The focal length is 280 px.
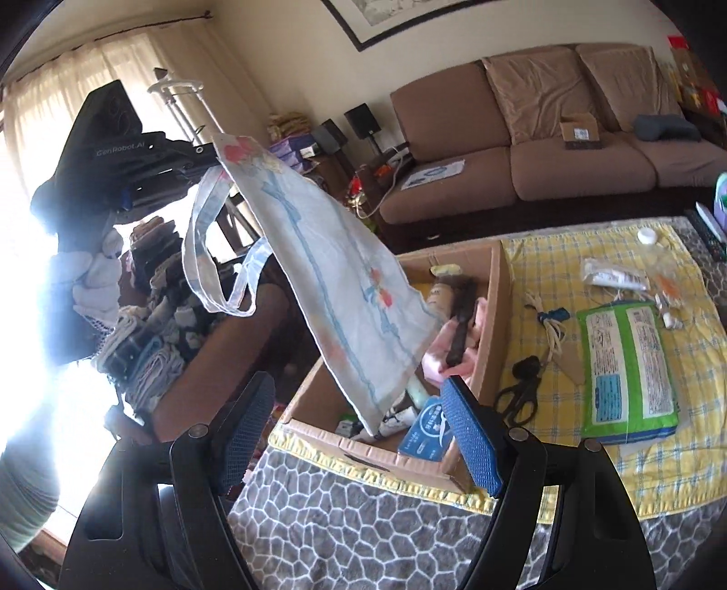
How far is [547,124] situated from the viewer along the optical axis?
2.975ft

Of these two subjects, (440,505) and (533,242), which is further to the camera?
(533,242)

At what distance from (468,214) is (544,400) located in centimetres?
92.9

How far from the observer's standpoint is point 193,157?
0.507 ft

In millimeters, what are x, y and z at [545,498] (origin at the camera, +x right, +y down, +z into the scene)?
(195, 204, 185)

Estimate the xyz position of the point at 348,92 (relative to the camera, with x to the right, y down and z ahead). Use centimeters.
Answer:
(-6.3, -144.3, 153.6)

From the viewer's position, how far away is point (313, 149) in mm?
1677

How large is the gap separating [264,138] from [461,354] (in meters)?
2.07

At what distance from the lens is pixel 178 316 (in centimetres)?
88.1

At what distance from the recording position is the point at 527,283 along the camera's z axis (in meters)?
0.43

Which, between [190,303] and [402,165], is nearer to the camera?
[190,303]

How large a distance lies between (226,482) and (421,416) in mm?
293

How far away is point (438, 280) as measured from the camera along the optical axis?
19.20 inches

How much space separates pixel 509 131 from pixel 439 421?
1497mm

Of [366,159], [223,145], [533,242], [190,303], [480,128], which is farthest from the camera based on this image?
[366,159]

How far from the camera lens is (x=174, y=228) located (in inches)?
39.38

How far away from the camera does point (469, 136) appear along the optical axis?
4.096 feet

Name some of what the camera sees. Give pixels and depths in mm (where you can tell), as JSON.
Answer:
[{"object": "dark hairbrush", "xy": [461, 327], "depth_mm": 401}, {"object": "green-edged wipes pack", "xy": [627, 368]}, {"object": "yellow checked tablecloth", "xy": [568, 254], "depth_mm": 420}, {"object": "blue tie", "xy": [554, 314]}, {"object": "open brown cardboard box", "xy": [498, 291], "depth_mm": 331}]
